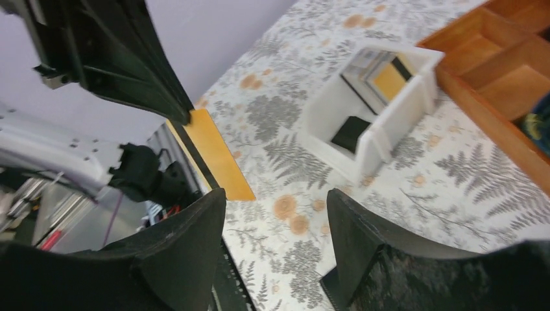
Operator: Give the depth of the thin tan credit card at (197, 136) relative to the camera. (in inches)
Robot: 8.4 in
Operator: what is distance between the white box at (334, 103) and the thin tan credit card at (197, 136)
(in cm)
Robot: 26.1 cm
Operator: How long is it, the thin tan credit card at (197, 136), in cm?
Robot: 7.3 cm
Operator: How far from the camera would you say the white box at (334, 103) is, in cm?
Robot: 41.9 cm
